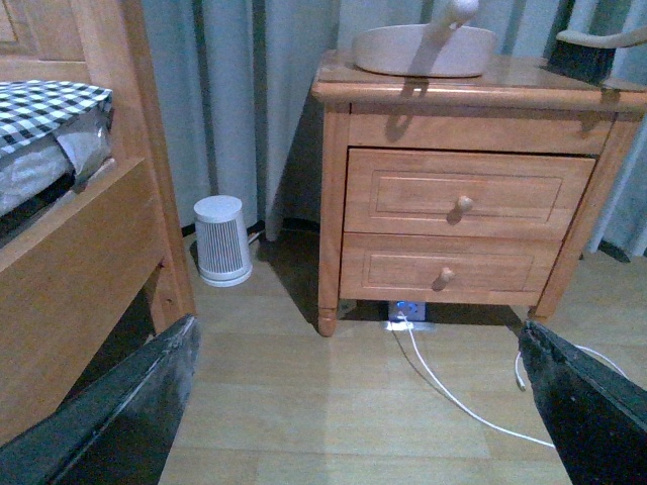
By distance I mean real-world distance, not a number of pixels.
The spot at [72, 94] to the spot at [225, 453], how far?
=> Approximately 0.531 m.
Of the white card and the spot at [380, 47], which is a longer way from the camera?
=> Not in view.
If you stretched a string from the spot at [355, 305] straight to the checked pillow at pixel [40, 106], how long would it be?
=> Approximately 0.665 m.
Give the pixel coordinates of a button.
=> Button not visible.
